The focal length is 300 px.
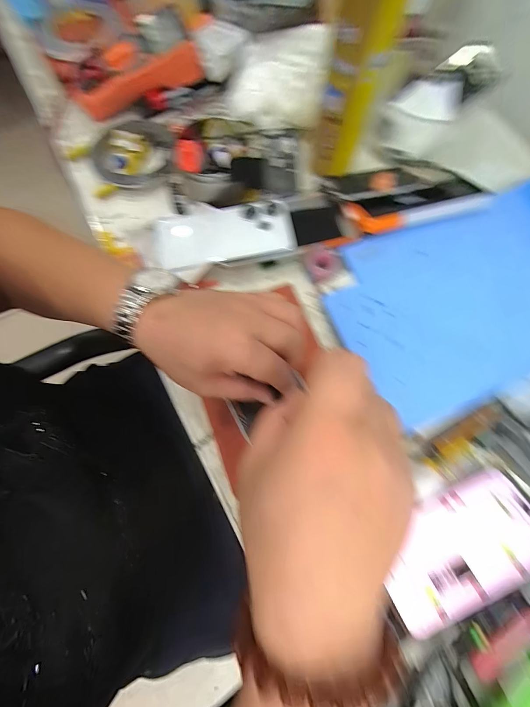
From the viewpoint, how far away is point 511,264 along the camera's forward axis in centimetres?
35.6

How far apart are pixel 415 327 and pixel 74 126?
0.57m

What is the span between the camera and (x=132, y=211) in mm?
400

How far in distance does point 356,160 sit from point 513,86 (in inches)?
14.00

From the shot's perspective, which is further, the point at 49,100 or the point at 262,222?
the point at 49,100

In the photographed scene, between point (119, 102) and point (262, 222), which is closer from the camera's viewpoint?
point (262, 222)

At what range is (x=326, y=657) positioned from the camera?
0.13 meters

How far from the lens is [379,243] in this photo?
1.165 ft

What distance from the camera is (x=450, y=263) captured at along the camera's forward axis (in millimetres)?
351

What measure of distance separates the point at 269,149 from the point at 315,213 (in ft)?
0.31

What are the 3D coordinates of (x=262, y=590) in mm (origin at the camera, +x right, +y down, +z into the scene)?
(-1, 110, 138)

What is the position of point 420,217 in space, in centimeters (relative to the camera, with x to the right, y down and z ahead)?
(18.5, -16.2, 35.4)

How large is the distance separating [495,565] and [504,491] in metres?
0.07

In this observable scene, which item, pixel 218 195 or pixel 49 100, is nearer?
pixel 218 195

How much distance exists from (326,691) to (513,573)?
0.780 ft

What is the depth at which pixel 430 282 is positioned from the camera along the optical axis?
0.35 meters

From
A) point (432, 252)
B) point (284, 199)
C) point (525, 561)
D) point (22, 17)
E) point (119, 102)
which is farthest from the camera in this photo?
point (22, 17)

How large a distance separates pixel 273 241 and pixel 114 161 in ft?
0.84

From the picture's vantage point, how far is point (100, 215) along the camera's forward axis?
402mm

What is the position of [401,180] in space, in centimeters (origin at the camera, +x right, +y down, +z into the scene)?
(17.1, -21.8, 37.4)

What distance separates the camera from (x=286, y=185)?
38.5cm

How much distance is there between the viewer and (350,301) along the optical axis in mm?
341

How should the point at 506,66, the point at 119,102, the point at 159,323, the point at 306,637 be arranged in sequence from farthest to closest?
the point at 506,66 → the point at 119,102 → the point at 159,323 → the point at 306,637
